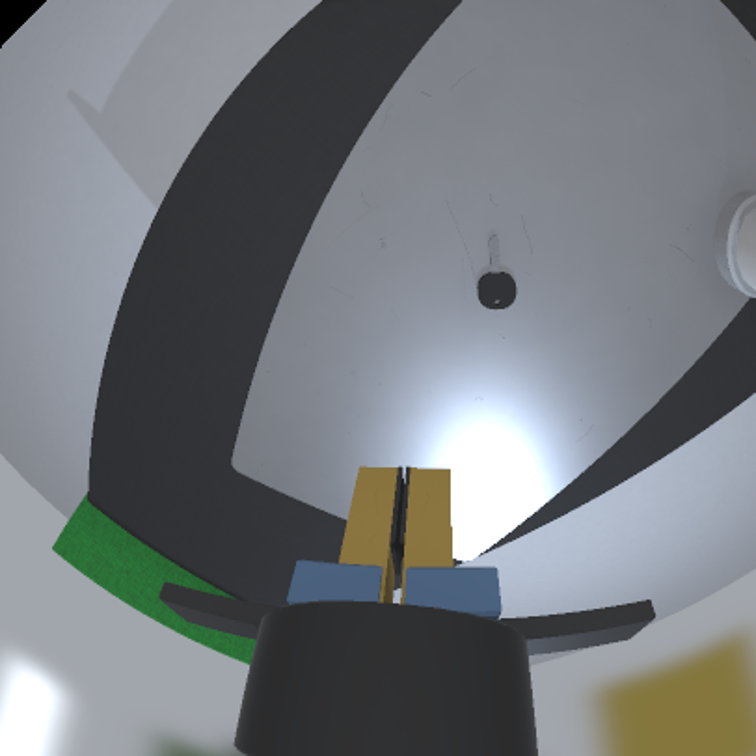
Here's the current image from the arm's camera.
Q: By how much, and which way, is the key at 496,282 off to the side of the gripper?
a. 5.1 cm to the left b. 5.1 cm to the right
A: b. 5.1 cm to the right
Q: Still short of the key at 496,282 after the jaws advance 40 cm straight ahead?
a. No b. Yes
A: a. No
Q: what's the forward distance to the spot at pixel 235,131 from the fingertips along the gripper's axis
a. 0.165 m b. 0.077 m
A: a. 0.165 m
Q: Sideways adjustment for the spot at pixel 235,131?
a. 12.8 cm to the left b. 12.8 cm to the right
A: a. 12.8 cm to the left
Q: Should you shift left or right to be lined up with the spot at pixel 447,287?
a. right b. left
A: a. right
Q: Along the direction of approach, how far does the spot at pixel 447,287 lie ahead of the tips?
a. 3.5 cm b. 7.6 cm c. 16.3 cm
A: c. 16.3 cm
